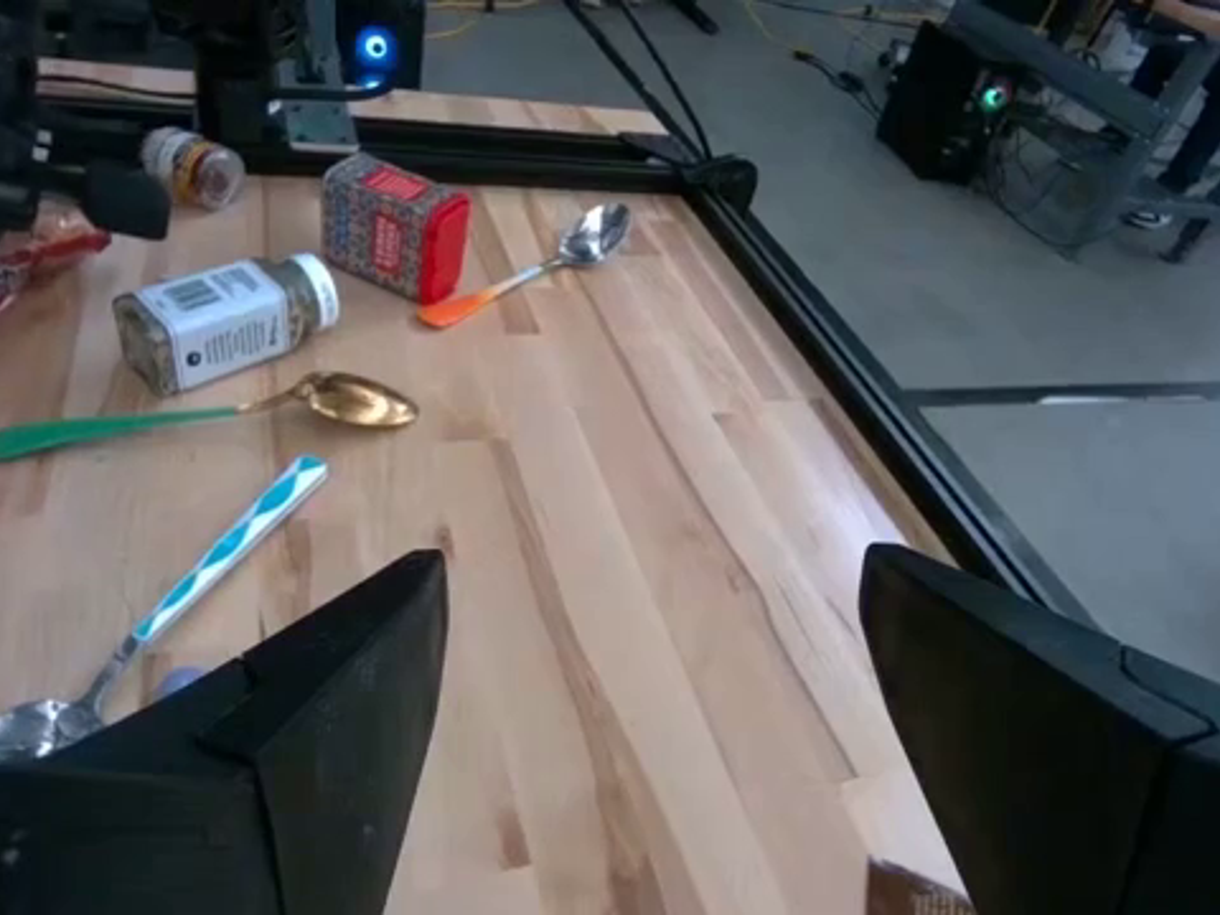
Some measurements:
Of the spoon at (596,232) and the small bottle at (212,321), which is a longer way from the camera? spoon
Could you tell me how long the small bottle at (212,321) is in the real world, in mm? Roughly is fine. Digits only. 113
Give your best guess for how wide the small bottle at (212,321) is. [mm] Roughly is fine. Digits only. 53
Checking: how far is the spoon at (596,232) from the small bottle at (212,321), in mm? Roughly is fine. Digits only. 282
